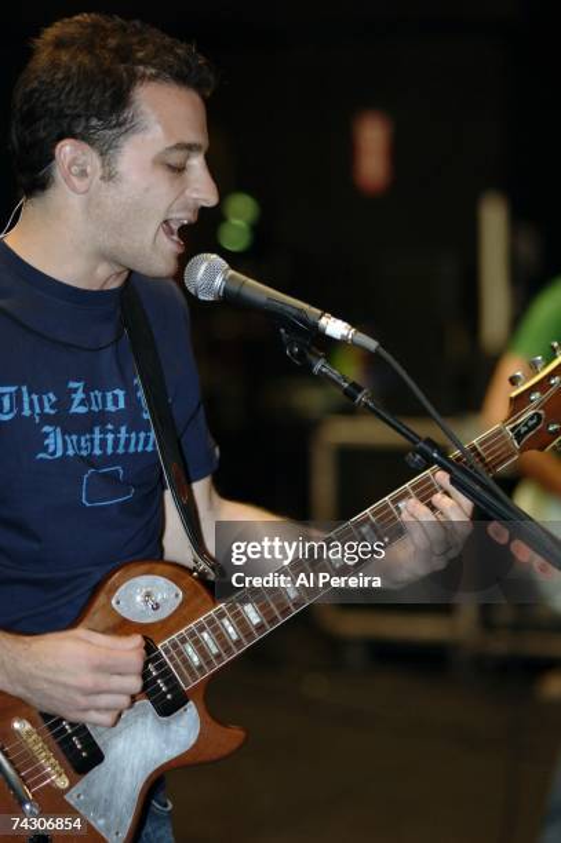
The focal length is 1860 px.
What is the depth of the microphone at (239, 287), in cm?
195.3
